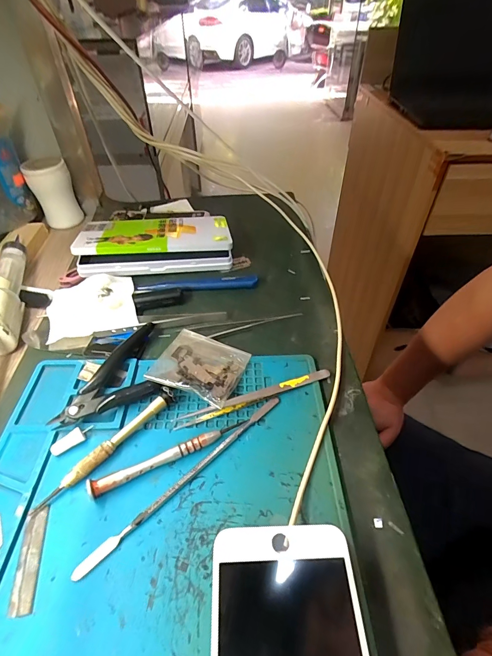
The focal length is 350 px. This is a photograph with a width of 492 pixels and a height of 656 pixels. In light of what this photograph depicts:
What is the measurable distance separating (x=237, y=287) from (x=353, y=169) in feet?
1.685

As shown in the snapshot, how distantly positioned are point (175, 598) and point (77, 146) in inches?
20.73

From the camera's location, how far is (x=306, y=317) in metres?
0.346

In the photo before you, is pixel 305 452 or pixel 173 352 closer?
pixel 305 452

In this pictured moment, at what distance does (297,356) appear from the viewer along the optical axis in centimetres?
31.5

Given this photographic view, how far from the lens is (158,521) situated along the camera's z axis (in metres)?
0.222

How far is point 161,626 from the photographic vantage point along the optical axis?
7.33 inches

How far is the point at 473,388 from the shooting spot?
1.102 meters

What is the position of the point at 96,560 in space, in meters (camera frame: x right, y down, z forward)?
(-0.089, 0.138, 0.205)

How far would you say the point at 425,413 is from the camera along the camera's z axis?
44.26 inches

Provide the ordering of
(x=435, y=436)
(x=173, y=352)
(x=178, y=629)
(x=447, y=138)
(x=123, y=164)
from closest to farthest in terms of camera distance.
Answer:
(x=178, y=629)
(x=173, y=352)
(x=435, y=436)
(x=447, y=138)
(x=123, y=164)

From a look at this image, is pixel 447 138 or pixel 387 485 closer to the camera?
pixel 387 485

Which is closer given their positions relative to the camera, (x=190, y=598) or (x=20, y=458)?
(x=190, y=598)

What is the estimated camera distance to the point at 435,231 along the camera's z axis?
0.720 metres

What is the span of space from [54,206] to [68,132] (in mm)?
99

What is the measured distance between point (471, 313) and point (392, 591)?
1.030 ft

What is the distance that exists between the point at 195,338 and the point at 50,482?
155 millimetres

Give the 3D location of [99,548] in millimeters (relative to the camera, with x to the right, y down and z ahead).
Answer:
(-89, 133, 209)

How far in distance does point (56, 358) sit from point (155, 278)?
0.139m

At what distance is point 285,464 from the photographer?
247mm

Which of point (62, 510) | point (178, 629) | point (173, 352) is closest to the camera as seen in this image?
point (178, 629)

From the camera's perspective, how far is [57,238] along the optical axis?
1.570ft

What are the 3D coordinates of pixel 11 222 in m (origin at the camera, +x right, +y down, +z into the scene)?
(-0.310, -0.139, 0.459)
